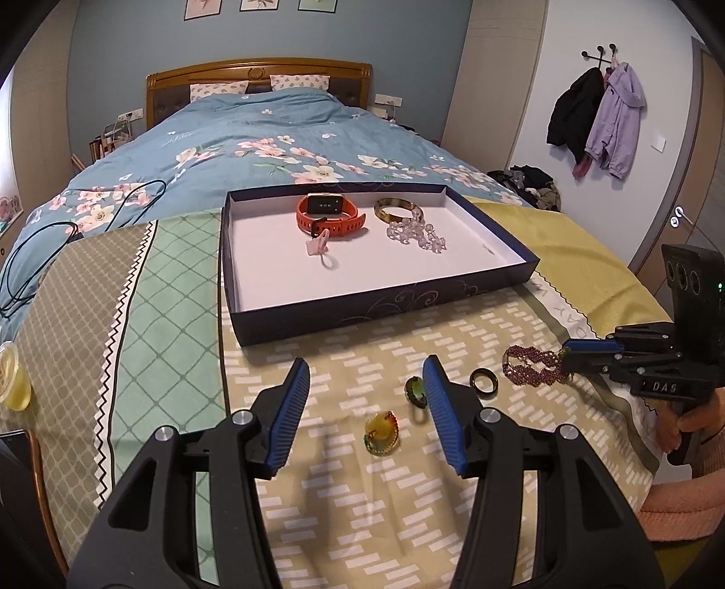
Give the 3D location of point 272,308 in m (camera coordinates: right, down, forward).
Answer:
(-0.054, 0.009, 0.156)

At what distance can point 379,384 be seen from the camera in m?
0.17

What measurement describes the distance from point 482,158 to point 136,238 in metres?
2.42

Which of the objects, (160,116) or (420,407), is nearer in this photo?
(420,407)

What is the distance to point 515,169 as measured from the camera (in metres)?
1.54

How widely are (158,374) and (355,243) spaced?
21.1cm

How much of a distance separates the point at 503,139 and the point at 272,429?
7.743ft

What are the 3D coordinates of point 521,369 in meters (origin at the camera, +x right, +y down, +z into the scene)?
(0.121, 0.061, 0.188)

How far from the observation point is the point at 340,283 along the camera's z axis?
0.747 ft

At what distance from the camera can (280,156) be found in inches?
23.73

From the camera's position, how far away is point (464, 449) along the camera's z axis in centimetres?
6.6

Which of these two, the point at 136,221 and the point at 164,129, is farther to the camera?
the point at 164,129

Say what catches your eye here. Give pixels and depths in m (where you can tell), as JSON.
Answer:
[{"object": "blue flowered quilt", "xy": [272, 149]}, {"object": "black cable", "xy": [27, 253]}, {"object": "yellow-stone ring", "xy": [381, 433]}, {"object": "pink ring", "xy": [317, 246]}, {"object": "dark blue tray", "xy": [385, 307], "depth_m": 0.199}, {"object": "green-stone ring", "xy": [416, 390]}]

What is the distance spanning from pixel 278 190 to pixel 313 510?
29.9 cm

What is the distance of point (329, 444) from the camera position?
0.434 ft

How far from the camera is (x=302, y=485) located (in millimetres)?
112

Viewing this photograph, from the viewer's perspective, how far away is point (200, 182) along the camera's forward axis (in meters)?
0.45
